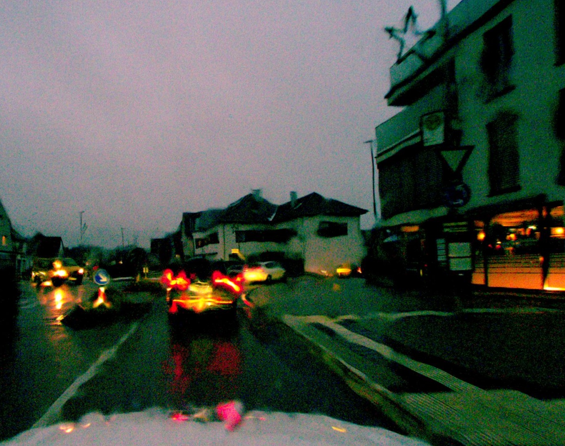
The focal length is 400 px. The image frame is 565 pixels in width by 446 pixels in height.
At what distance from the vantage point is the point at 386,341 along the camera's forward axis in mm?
6863

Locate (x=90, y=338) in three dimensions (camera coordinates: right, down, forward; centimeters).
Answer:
(-378, 224, 711)

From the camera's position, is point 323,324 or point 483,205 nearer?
point 323,324

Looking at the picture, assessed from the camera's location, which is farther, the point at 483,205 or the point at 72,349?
the point at 483,205

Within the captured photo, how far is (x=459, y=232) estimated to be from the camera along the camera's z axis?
55.8 ft

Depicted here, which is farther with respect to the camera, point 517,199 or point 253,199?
point 253,199

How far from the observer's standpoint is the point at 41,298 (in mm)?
14540

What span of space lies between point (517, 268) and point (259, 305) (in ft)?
27.4

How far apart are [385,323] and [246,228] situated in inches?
1883

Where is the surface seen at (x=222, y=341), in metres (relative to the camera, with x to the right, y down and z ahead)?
(-1.17, 2.23, 7.45)

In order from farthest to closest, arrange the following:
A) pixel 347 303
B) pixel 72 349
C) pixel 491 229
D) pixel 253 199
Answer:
pixel 253 199 > pixel 491 229 > pixel 347 303 > pixel 72 349

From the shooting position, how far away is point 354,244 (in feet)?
171

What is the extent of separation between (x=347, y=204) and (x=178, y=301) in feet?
149

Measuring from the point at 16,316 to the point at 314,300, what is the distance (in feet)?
30.6

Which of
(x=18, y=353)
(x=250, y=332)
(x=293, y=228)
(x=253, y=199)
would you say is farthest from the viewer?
(x=253, y=199)

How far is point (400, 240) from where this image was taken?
821 inches

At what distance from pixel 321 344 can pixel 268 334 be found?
5.84 ft

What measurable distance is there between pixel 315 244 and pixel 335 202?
6.21 metres

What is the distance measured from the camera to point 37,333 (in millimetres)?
7448

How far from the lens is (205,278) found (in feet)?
30.9

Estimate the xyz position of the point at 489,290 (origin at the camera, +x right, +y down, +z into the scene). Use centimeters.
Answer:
(689, 238, 1556)

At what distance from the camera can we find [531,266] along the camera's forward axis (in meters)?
14.3

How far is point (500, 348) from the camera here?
623 centimetres
